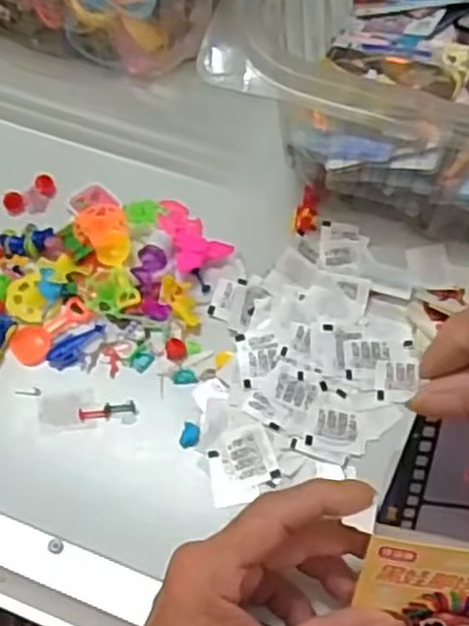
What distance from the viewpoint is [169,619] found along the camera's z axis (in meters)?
0.31

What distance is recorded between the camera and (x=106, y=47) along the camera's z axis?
516mm

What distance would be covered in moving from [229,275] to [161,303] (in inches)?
1.73

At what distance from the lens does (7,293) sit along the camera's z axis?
45.1 centimetres

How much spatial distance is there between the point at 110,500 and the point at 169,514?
0.113 feet

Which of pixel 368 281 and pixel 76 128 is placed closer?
pixel 368 281

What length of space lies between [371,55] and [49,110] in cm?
22.3

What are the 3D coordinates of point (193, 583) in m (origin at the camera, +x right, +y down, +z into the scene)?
(-0.017, 0.112, 0.305)

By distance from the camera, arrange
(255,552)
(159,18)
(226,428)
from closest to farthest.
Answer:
(255,552), (226,428), (159,18)

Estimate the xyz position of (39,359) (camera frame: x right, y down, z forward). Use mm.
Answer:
(-113, 27, 438)

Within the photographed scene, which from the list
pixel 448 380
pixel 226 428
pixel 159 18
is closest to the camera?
pixel 448 380

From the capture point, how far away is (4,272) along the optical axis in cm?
46.2

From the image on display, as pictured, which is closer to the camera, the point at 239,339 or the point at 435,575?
the point at 435,575

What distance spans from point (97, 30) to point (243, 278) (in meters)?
0.20

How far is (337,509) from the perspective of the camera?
0.31 meters

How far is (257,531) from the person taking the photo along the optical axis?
307 millimetres

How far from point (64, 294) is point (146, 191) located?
8.8 centimetres

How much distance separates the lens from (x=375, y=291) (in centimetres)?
45.0

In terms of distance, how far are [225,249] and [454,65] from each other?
170mm

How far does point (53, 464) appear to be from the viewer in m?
0.42

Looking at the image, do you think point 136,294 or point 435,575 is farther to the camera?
point 136,294

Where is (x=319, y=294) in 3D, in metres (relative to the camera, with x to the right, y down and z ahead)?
(0.050, -0.011, 0.446)

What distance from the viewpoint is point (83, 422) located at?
42.3 cm
